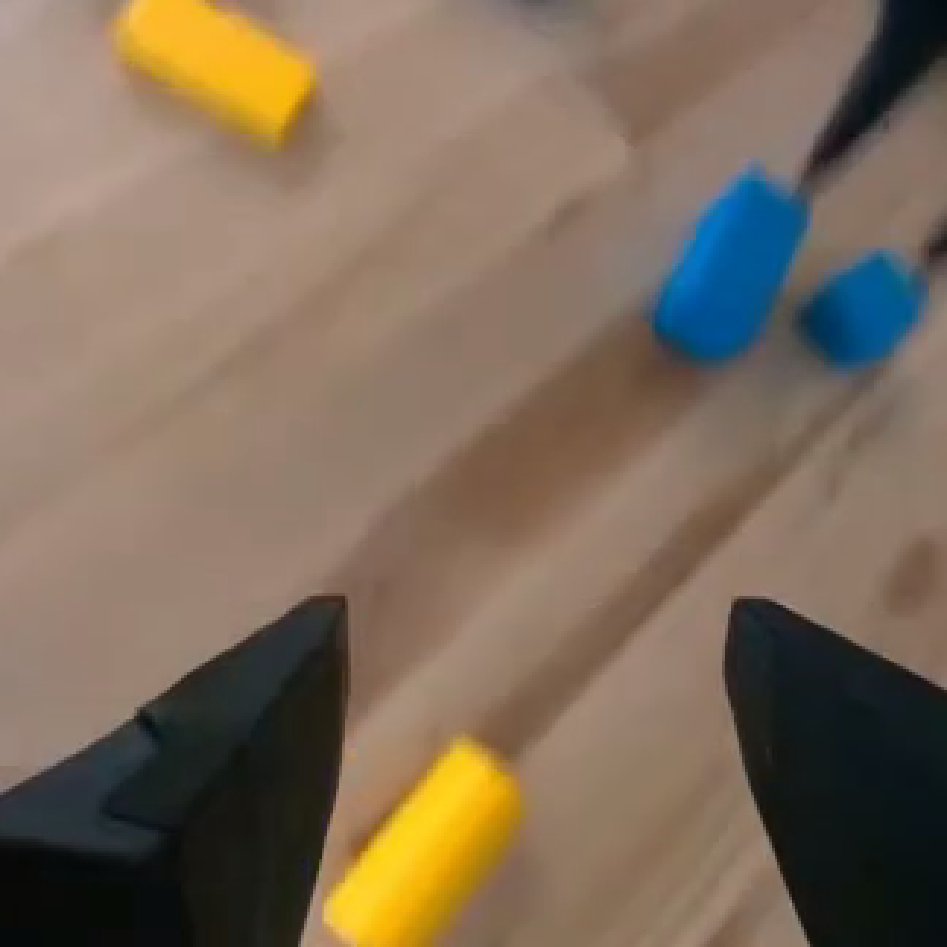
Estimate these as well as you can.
Q1. For alignment with the yellow cylinder at 428,849, how should the TCP move sideways and vertically in the tool frame? In cm, please. Use signs: + is left and down.
A1. 2.2, 13.2

Q2. What's the along-axis gap between the gripper tips and the yellow cylinder at 428,849? In cm, please.
A2. 11.8

